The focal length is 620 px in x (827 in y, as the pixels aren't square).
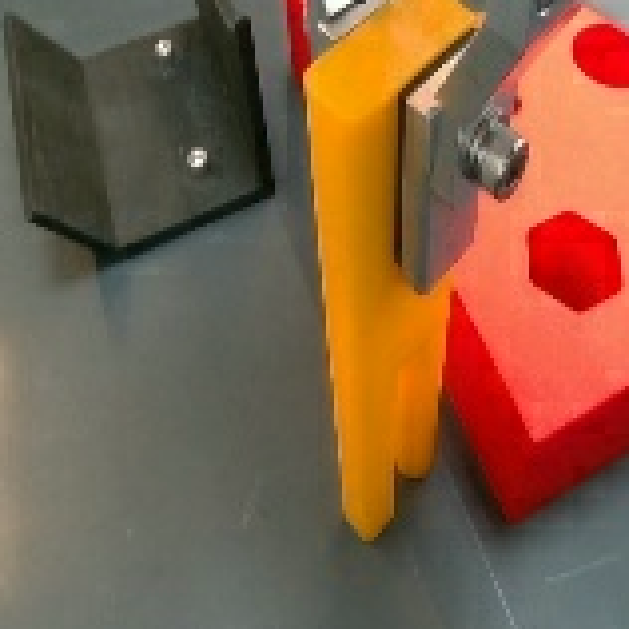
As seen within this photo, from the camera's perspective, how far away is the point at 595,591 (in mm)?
210

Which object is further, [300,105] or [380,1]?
[300,105]

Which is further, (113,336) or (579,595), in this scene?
(113,336)

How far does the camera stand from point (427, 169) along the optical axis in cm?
12.5

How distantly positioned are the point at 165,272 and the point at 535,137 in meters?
0.171

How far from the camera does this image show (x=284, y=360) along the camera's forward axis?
10.56 inches

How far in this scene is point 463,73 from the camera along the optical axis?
11.4 centimetres

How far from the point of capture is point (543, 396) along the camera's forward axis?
191 mm

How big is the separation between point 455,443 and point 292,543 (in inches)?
2.75

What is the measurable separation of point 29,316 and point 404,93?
0.226 meters

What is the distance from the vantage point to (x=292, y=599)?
221mm

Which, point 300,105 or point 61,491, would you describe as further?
point 300,105

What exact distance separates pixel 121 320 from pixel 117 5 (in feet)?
0.626

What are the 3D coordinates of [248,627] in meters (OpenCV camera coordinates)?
(-0.023, 0.082, 0.218)

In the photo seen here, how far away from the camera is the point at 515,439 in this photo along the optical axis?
0.198m

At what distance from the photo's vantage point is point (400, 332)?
6.89 inches

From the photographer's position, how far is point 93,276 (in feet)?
0.985

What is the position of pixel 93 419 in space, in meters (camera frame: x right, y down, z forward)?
(-0.091, 0.033, 0.264)

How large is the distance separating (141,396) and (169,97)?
0.138 meters

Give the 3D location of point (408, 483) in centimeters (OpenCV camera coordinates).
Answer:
(3.6, 4.9, 23.6)

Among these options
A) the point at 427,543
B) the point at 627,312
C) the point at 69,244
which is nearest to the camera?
the point at 627,312

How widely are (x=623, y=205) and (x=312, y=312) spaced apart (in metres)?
0.132

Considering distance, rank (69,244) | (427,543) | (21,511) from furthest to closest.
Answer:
(69,244) → (21,511) → (427,543)
